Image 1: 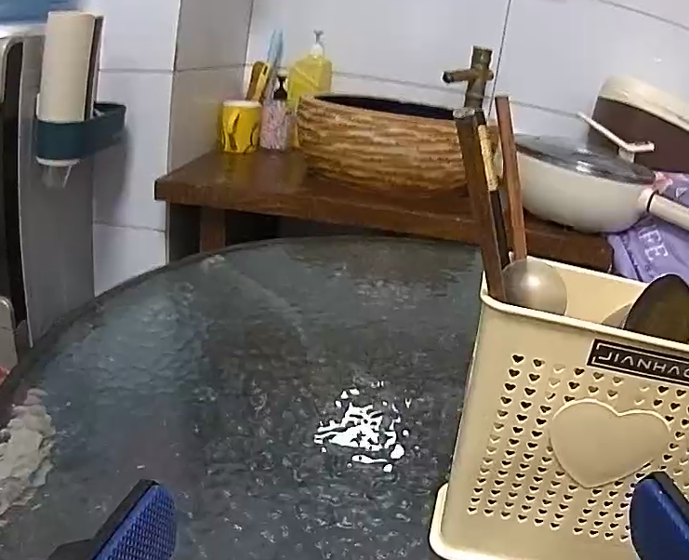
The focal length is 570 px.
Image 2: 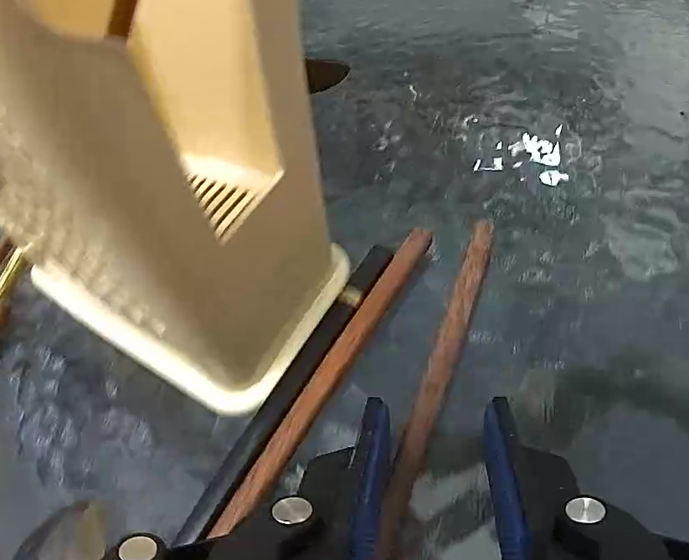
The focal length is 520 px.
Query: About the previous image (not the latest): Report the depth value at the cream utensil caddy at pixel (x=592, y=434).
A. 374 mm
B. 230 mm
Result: B
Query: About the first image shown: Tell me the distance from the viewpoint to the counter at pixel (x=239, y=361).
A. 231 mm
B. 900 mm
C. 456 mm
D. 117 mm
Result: C
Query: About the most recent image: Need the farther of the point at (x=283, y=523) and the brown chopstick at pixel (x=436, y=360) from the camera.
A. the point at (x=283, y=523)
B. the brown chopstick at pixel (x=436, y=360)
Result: B
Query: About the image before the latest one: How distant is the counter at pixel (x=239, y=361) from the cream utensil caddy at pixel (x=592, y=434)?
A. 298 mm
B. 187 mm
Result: A
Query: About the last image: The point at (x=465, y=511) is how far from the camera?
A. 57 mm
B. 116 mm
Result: B
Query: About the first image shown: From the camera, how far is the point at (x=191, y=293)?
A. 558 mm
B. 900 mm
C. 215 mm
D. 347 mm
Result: A
